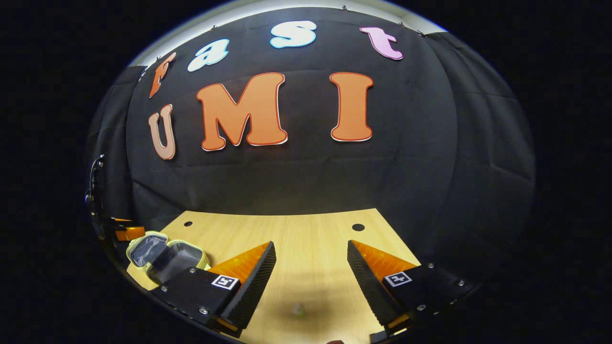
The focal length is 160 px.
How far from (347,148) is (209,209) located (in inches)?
30.02

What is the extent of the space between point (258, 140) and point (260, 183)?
0.204 m

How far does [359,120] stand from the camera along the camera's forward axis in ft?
1.649

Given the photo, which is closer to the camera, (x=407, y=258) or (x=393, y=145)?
(x=407, y=258)

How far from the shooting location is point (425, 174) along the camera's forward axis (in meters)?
0.569

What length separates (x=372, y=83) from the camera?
43.1 centimetres

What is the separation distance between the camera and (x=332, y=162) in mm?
583

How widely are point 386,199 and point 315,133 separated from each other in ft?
1.642

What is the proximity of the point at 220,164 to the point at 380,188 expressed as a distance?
0.718 meters

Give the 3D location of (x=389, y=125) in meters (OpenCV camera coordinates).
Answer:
(0.332, -0.228, 0.511)

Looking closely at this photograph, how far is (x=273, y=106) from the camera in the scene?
18.45 inches

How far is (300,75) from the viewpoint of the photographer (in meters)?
0.419

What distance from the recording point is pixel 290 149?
0.553 metres

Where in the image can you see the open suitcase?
(163, 255)

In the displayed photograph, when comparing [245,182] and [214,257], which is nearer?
[214,257]

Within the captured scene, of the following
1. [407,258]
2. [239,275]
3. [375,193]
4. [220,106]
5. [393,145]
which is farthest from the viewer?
[375,193]

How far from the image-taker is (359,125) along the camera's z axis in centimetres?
51.2

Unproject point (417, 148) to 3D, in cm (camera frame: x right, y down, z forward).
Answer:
(50.4, -14.5, 55.0)
